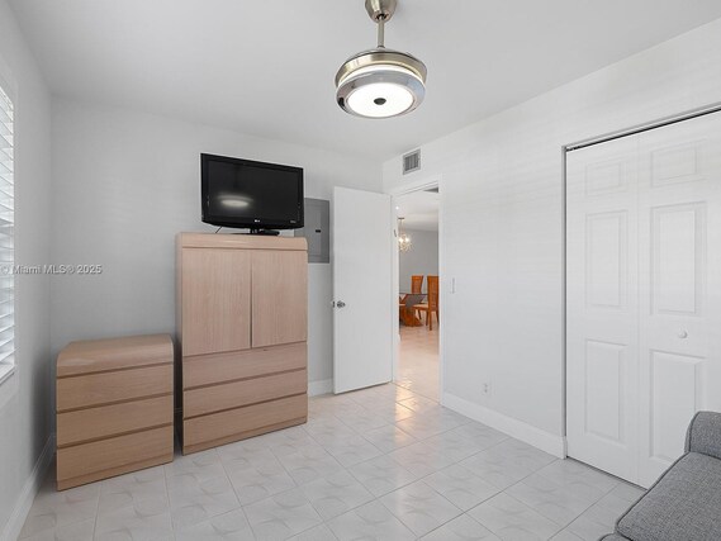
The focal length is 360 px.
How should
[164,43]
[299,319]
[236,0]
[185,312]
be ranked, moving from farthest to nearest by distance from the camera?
[299,319] → [185,312] → [164,43] → [236,0]

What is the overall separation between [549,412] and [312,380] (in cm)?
207

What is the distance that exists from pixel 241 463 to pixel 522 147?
2.97 metres

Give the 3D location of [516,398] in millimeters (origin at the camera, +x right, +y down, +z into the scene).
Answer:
(1169, 966, 2776)

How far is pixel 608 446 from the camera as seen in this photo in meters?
2.29

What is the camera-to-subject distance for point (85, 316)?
254 cm

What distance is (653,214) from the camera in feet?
6.89

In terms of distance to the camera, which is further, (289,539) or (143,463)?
(143,463)

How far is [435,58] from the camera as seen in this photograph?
6.95 feet

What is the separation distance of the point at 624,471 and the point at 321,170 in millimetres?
3312

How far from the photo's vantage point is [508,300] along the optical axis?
2.83 m

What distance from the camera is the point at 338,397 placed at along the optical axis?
3558mm

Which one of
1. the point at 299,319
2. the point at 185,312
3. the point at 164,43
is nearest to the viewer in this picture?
the point at 164,43

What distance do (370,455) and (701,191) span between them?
95.5 inches

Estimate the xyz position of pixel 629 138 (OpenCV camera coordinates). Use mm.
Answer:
(1585, -781, 2210)

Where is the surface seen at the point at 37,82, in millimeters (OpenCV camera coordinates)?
(-1951, -1131, 2084)

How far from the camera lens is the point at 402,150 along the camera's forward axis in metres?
3.74

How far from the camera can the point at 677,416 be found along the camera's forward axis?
203 cm

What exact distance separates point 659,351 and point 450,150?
2135mm

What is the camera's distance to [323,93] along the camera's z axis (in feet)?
8.22

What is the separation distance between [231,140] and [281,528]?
290 cm

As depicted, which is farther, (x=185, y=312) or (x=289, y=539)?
(x=185, y=312)
